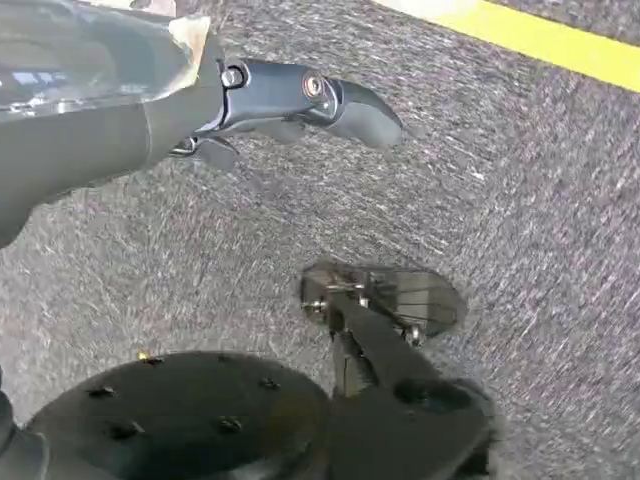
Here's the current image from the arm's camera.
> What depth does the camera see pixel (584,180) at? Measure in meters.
0.439 meters
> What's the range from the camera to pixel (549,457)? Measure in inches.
18.9 inches
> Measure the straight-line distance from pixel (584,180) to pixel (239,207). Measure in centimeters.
39.1 centimeters
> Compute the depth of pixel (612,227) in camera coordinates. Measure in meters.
0.437 meters
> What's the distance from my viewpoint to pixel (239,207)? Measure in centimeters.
56.4 centimeters
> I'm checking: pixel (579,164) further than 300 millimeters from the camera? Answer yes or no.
yes
